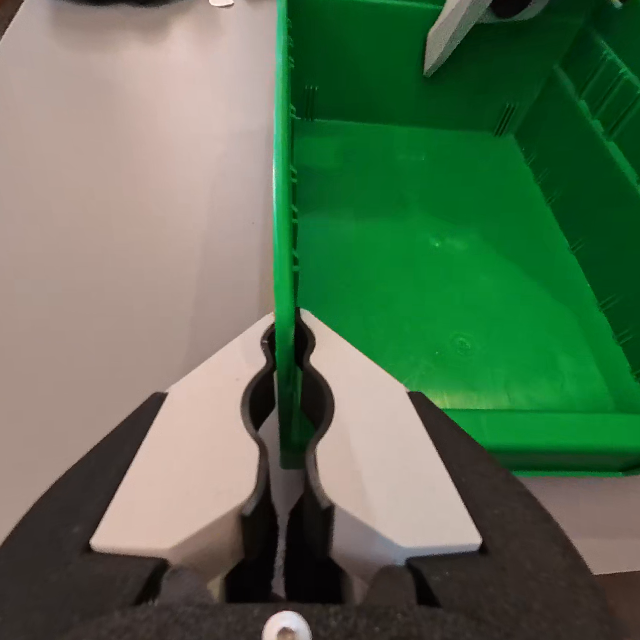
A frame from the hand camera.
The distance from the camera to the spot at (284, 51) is 18.2 cm.
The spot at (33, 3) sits 39.6 cm from the camera.
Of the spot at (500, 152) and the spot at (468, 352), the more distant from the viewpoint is the spot at (500, 152).
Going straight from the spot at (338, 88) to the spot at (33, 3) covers 32.0 cm.
